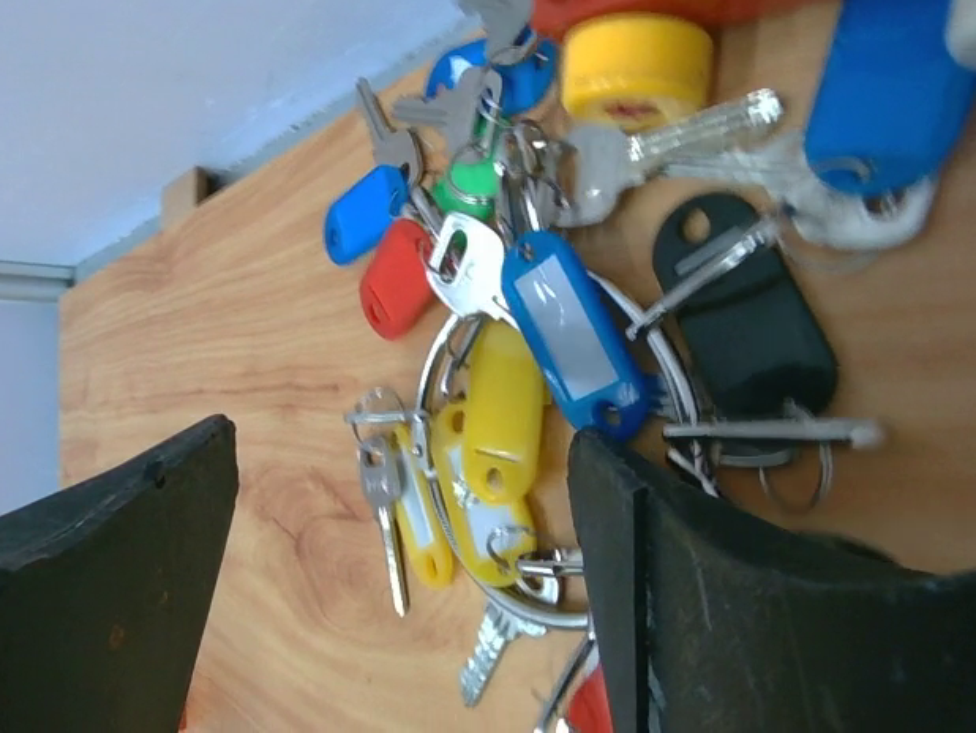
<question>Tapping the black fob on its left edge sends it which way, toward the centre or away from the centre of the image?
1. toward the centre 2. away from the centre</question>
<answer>2</answer>
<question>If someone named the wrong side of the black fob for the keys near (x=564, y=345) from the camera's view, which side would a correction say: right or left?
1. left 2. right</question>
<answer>1</answer>
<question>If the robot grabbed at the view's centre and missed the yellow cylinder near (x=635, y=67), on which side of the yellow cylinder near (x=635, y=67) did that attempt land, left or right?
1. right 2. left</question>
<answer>2</answer>
